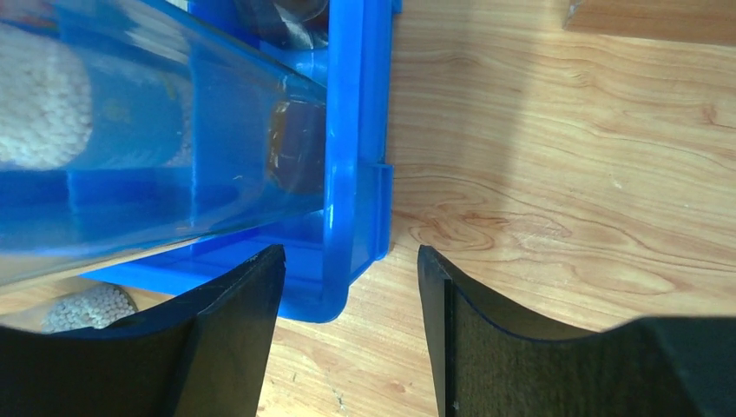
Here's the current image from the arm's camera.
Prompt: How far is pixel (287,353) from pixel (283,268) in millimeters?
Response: Best guess: 128 millimeters.

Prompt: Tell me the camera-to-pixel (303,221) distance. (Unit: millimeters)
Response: It's roughly 229 millimeters from the lens.

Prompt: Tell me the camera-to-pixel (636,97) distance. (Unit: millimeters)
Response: Approximately 173 millimeters.

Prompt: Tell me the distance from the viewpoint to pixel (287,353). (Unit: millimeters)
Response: 249 millimeters.

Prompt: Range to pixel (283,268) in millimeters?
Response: That's 146 millimeters.

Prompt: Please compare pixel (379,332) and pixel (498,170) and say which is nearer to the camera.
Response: That would be pixel (498,170).

